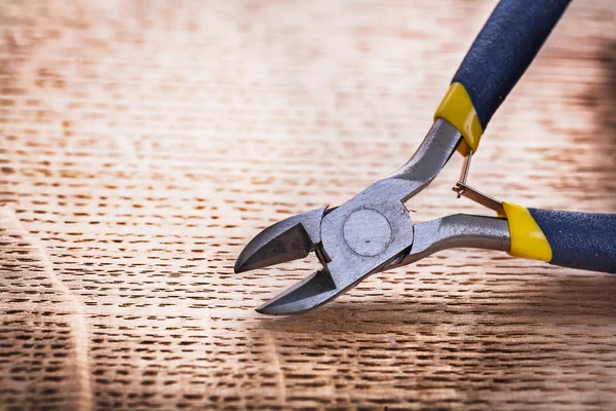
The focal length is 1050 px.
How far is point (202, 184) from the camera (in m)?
0.233
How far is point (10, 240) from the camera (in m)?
0.222
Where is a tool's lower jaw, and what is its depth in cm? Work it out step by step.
Pixel: (303, 295)
Endpoints: (257, 311), (333, 283)
Apparent size = sqrt((333 - 257)**2 + (311 - 283)**2) = 81 px
Real size ~ 1.6 cm
Depth = focal length * real size / apparent size = 1050 * 1.6 / 81 = 20.7 cm
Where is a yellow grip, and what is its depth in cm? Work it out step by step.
Pixel: (461, 117)
Endpoints: (450, 86), (474, 151)
Apparent size = sqrt((474 - 450)**2 + (151 - 86)**2) = 69 px
Real size ~ 1.5 cm
Depth = focal length * real size / apparent size = 1050 * 1.5 / 69 = 22.8 cm
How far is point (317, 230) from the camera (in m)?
0.207
